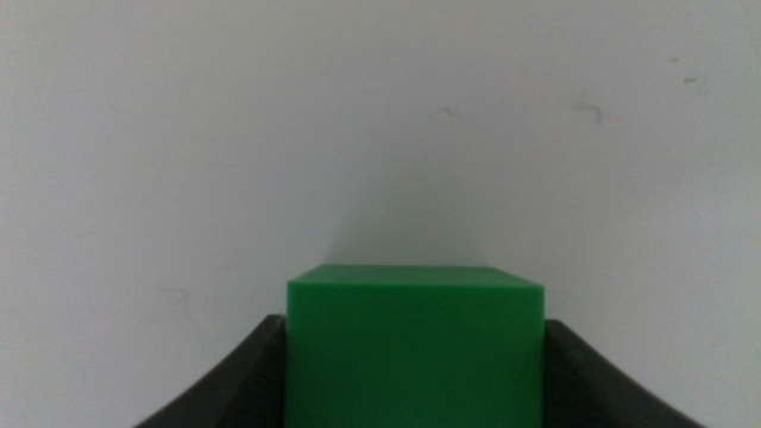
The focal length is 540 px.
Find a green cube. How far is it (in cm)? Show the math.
Pixel: (413, 339)
Edge pixels: (287, 346), (541, 346)
Size in pixels = 541 - 287 = 254 px
Actual size: about 5.1 cm
Distance = focal length * actual size / size in pixels = 540 * 5.1 / 254 = 10.8 cm
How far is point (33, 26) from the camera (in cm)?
15.6
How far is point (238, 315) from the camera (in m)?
0.158
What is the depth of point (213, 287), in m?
0.158
